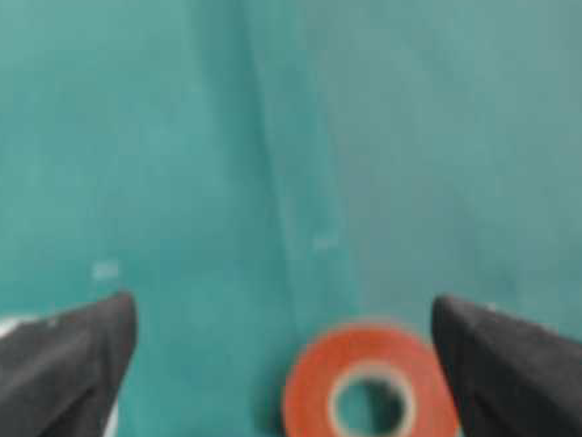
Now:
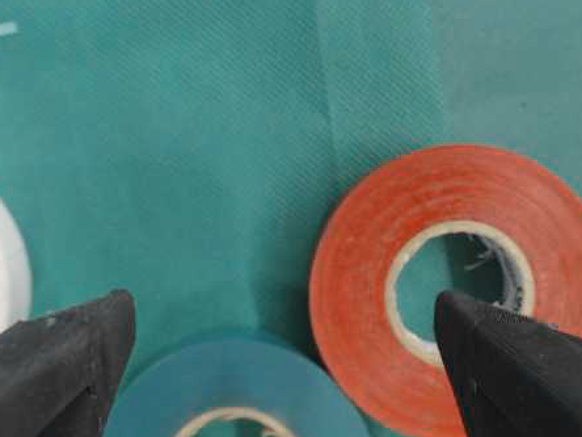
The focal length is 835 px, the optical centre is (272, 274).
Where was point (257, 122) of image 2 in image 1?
[254, 319]
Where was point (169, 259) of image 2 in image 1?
[201, 398]
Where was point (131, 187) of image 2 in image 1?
[180, 356]
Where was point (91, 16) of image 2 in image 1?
[162, 261]
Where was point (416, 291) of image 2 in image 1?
[348, 415]
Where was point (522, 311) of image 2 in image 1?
[408, 420]
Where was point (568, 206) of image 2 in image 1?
[429, 359]
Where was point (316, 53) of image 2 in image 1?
[288, 282]
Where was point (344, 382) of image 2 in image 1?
out of view
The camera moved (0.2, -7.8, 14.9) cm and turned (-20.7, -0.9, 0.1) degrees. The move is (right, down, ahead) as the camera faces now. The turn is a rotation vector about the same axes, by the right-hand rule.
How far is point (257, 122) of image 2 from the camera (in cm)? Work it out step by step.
Same point in image 1: (254, 319)
Lens distortion: small
Corrected for the turn = (254, 319) rotated by (20.7, 0.9, -0.1) degrees = (267, 9)
Disparity in y = 9 - 122 = -113 px
Pixels from centre = 9 - 274 = -265 px
Depth = (focal length · move down - pixels from centre · move ahead) / disparity = (835 · (-7.8) - (-265) · 14.9) / (-113) = (-6513 - (-3948.5)) / (-113) = -2564.5 / (-113) = 22.7 cm
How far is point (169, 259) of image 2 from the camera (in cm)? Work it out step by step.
Same point in image 1: (201, 398)
Lens distortion: small
Corrected for the turn = (201, 398) rotated by (20.7, 0.9, -0.1) degrees = (214, 93)
Disparity in y = 93 - 259 = -166 px
Pixels from centre = 93 - 274 = -181 px
Depth = (focal length · move down - pixels from centre · move ahead) / disparity = (835 · (-7.8) - (-181) · 14.9) / (-166) = (-6513 - (-2696.9)) / (-166) = -3816.1 / (-166) = 23.0 cm
